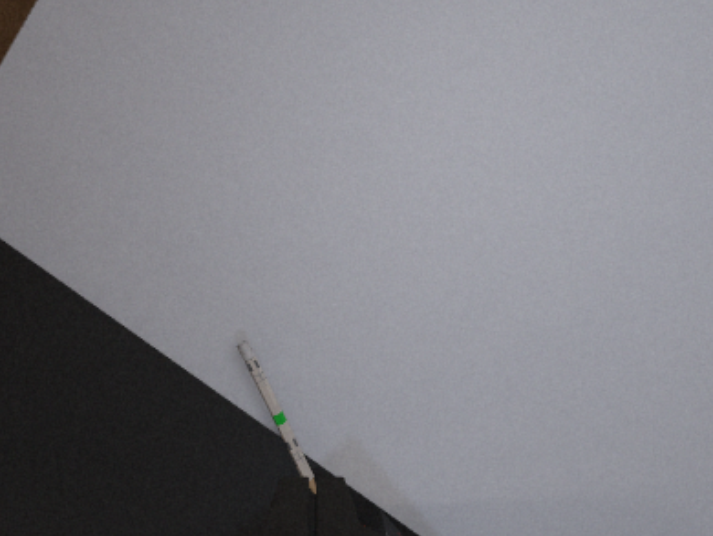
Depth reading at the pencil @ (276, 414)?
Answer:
About 38.7 cm
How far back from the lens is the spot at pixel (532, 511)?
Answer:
About 42.4 cm
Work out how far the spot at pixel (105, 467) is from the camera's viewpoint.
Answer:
About 38.8 cm
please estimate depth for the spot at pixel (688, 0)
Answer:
About 38.7 cm
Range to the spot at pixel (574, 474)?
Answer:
About 42.3 cm
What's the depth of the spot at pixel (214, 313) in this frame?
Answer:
About 38.4 cm
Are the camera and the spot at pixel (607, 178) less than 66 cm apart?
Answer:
Yes
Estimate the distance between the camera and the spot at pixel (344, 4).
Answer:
About 36.7 cm
